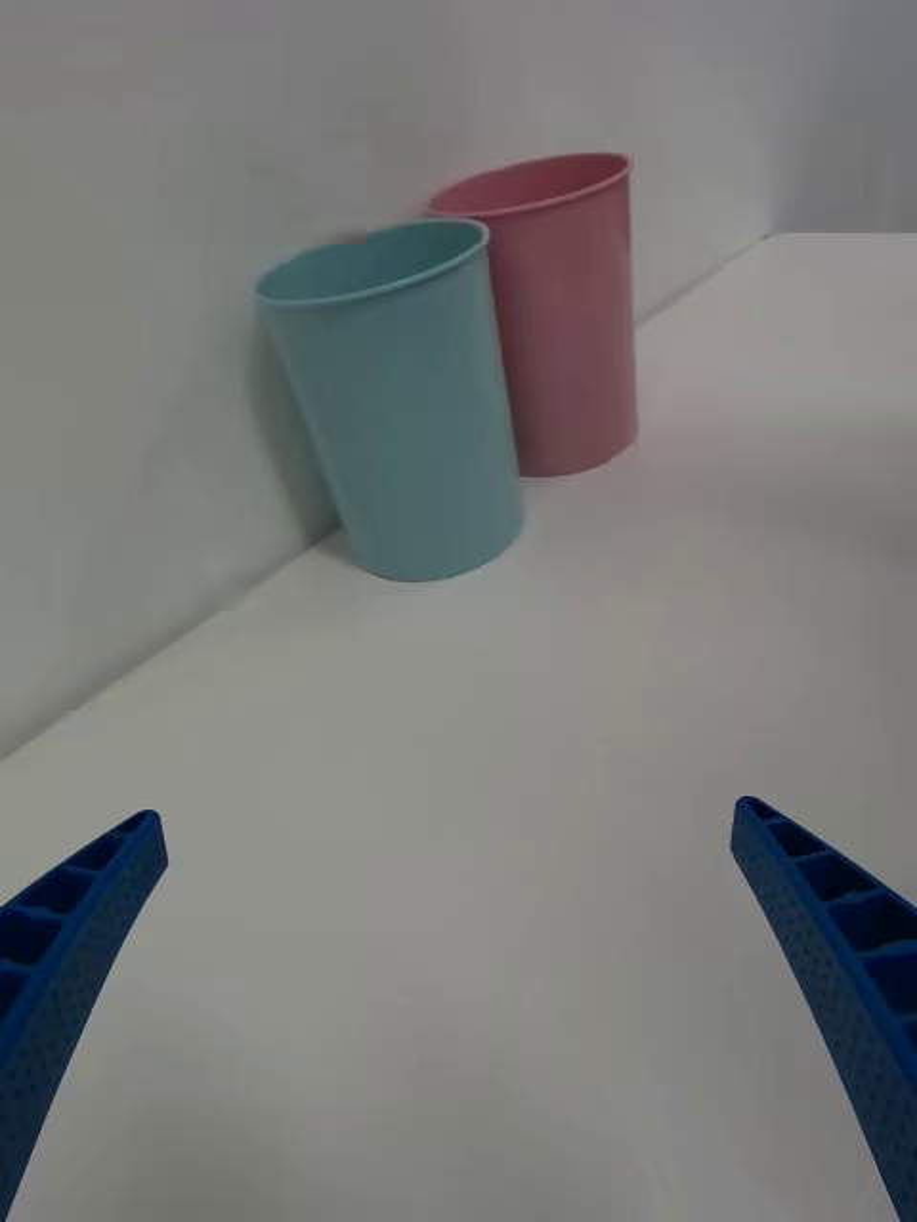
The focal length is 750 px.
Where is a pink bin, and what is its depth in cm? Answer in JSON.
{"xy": [554, 316], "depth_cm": 57.7}
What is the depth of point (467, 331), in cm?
49.1
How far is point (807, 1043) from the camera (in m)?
0.299
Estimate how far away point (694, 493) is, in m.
0.603
